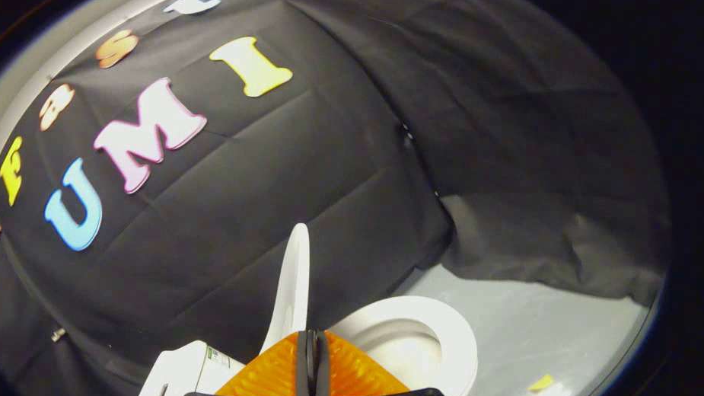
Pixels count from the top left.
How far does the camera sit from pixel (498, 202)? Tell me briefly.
The camera sees pixel (498, 202) at a depth of 69.1 cm.

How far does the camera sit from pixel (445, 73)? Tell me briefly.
The camera sees pixel (445, 73) at a depth of 56.0 cm.

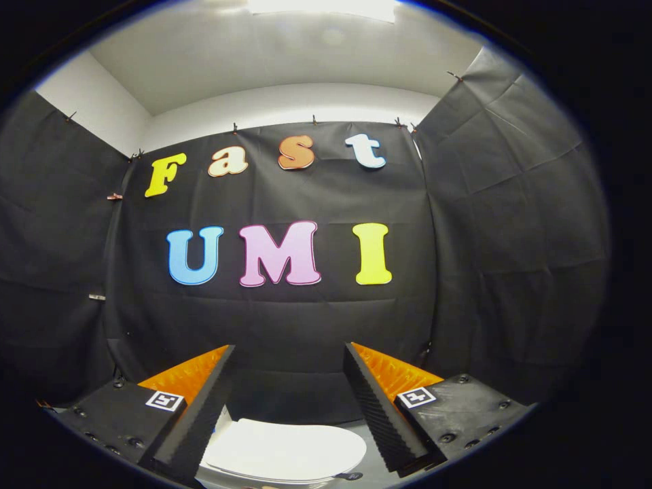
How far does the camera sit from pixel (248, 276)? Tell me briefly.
The camera sees pixel (248, 276) at a depth of 88.9 cm.

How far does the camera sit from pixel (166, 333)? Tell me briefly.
The camera sees pixel (166, 333) at a depth of 79.3 cm.

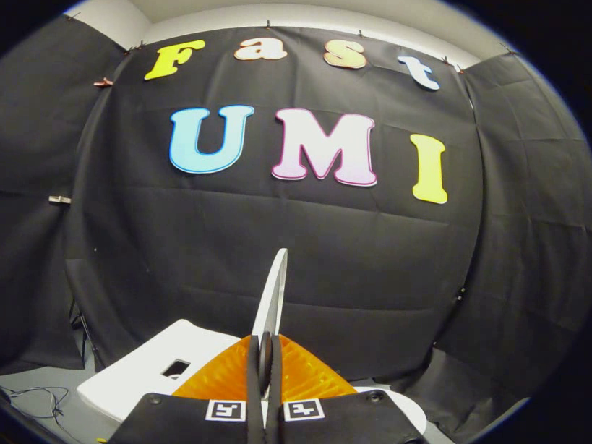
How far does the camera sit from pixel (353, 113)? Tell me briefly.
The camera sees pixel (353, 113) at a depth of 77.7 cm.

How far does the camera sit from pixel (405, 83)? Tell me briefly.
The camera sees pixel (405, 83) at a depth of 80.0 cm.

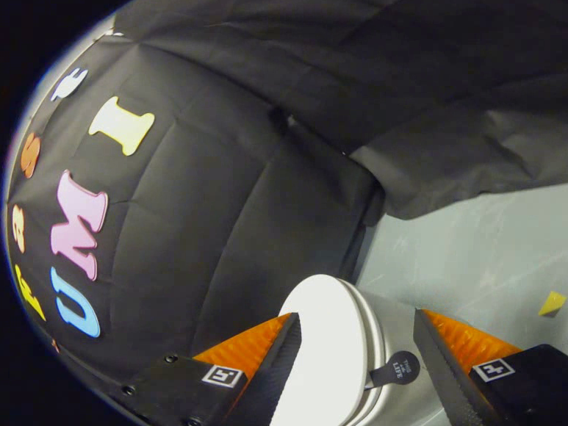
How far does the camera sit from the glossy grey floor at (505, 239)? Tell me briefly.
The camera sees the glossy grey floor at (505, 239) at a depth of 33.8 cm.

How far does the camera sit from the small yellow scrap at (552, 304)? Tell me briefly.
The camera sees the small yellow scrap at (552, 304) at a depth of 16.8 cm.

